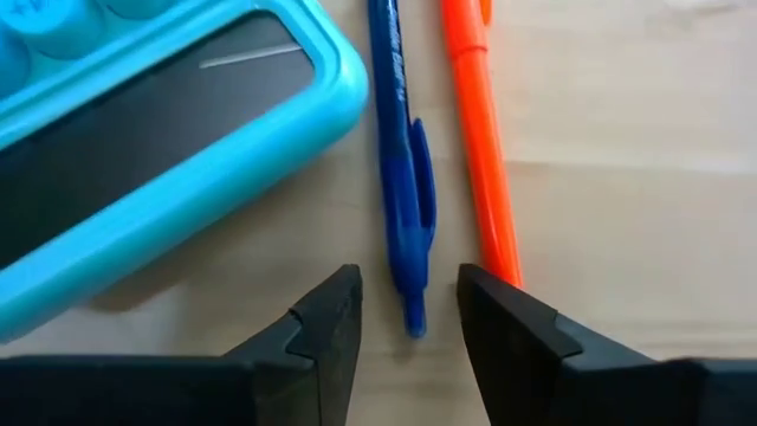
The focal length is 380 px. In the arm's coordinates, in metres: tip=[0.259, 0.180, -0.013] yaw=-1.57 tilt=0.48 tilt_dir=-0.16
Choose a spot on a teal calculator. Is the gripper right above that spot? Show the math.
Teal calculator: pixel (178, 98)
Spot straight below the gripper: (416, 282)
Error right in the image ≈ -0.059 m
Error up in the image ≈ 0.044 m
Image right, in the arm's axes = (cos(yaw), sin(yaw)) = (cos(-1.57), sin(-1.57)) = (0.001, -1.000)
Image up, in the arm's axes = (-sin(yaw), cos(yaw)) = (1.000, 0.001)
Move = error right × image right + error up × image up = -0.059 × (0.001, -1.000) + 0.044 × (1.000, 0.001) = (0.044, 0.059) m
New position = tip + move = (0.259, 0.180) + (0.044, 0.059) = (0.303, 0.239) m
Distance to move = √(0.044² + 0.059²) = 0.074 m
Lined up (within 0.02 m)? 0.074 ≥ 0.02, so no
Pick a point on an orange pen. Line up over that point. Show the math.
Orange pen: pixel (468, 78)
Spot straight below the gripper: (416, 282)
Error right in the image ≈ 0.017 m
Error up in the image ≈ 0.061 m
Image right, in the arm's axes = (cos(yaw), sin(yaw)) = (cos(-1.57), sin(-1.57)) = (0.001, -1.000)
Image up, in the arm's axes = (-sin(yaw), cos(yaw)) = (1.000, 0.001)
Move = error right × image right + error up × image up = 0.017 × (0.001, -1.000) + 0.061 × (1.000, 0.001) = (0.061, -0.017) m
New position = tip + move = (0.259, 0.180) + (0.061, -0.017) = (0.320, 0.163) m
Distance to move = √(0.061² + (-0.017)²) = 0.063 m
Lined up before moving (within 0.02 m)? 0.063 ≥ 0.02, so no
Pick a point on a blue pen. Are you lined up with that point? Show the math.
Blue pen: pixel (403, 147)
Spot straight below the gripper: (416, 282)
Error right in the image ≈ -0.003 m
Error up in the image ≈ 0.038 m
Image right, in the arm's axes = (cos(yaw), sin(yaw)) = (cos(-1.57), sin(-1.57)) = (0.001, -1.000)
Image up, in the arm's axes = (-sin(yaw), cos(yaw)) = (1.000, 0.001)
Move = error right × image right + error up × image up = -0.003 × (0.001, -1.000) + 0.038 × (1.000, 0.001) = (0.038, 0.003) m
New position = tip + move = (0.259, 0.180) + (0.038, 0.003) = (0.297, 0.183) m
Distance to move = √(0.038² + 0.003²) = 0.038 m
Lined up (within 0.02 m)? 0.038 ≥ 0.02, so no
